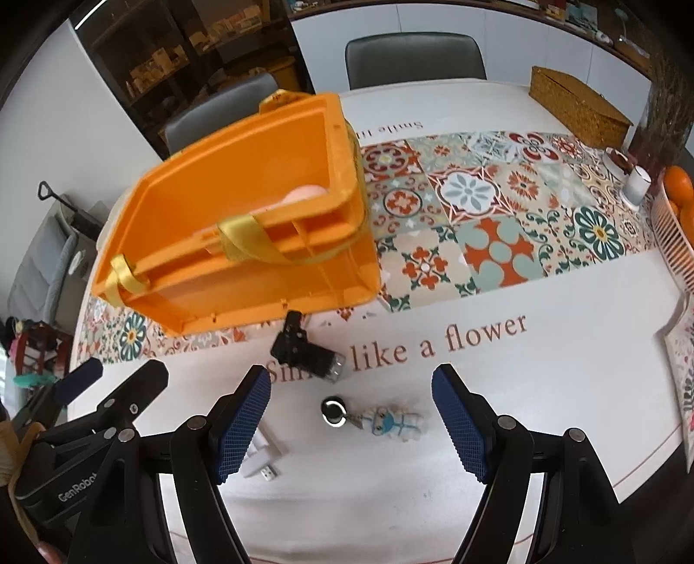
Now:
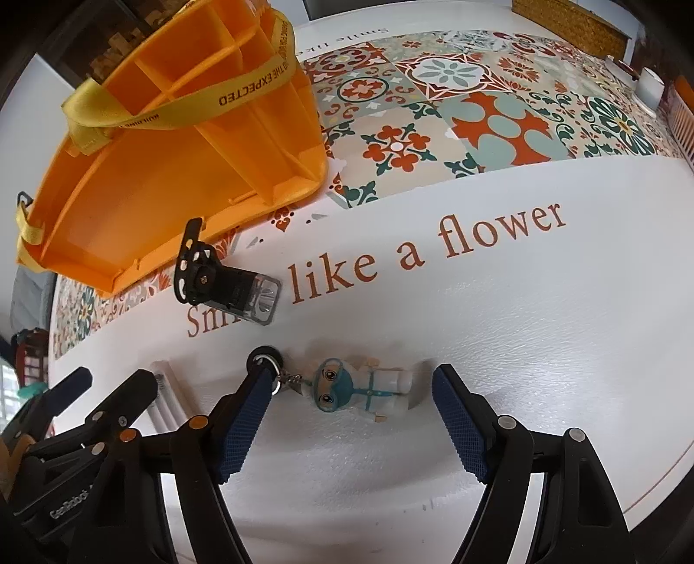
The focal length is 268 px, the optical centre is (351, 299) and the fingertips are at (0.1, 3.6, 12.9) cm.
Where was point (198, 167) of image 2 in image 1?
[292, 272]
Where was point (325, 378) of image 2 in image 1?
[379, 417]
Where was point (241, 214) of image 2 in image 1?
[318, 304]
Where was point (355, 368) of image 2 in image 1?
[393, 412]
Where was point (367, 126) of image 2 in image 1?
[406, 244]
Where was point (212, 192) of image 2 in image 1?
[297, 286]
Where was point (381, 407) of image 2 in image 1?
[406, 434]
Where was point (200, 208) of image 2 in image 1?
[283, 292]
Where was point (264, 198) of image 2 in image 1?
[338, 299]
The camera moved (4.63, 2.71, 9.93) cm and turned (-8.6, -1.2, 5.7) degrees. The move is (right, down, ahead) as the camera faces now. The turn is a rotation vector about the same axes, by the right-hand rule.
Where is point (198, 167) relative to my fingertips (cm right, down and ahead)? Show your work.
In image 1: (292, 272)
Lens distortion: too large to triangulate
Depth ≈ 12.7 cm
Right of the camera ≈ -9.2 cm
Down from the camera ≈ -7.9 cm
From the fingertips = (right, down, depth) - fingertips = (-9.2, -7.9, 12.7) - (0.1, 3.6, 12.9) = (-9.3, -11.5, -0.2) cm
Would closing now pinch that exact spot? no
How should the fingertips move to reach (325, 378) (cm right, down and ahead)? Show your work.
In image 1: (379, 417)
Lens distortion: too large to triangulate
Depth ≈ 11.4 cm
Right of the camera = (x - centre x) · depth / focal length = (325 - 351) · 11.4 / 268 = -1.1 cm
Down from the camera = (y - centre y) · depth / focal length = (378 - 299) · 11.4 / 268 = 3.4 cm
From the fingertips = (right, down, depth) - fingertips = (-1.1, 3.4, 11.4) - (0.1, 3.6, 12.9) = (-1.2, -0.2, -1.5) cm
Would closing now pinch that exact spot? yes
